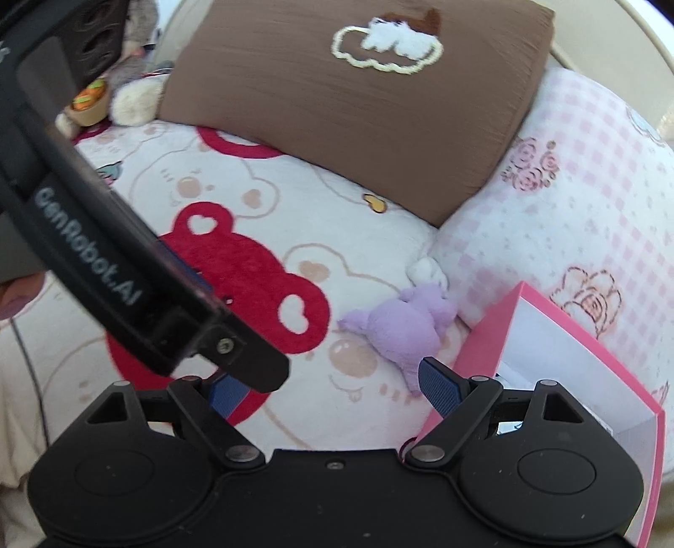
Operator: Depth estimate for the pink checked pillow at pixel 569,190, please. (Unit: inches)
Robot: 10.5 inches.
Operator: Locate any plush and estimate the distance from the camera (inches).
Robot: 405,325, 11.5 inches
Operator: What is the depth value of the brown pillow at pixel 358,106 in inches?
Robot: 14.2 inches.
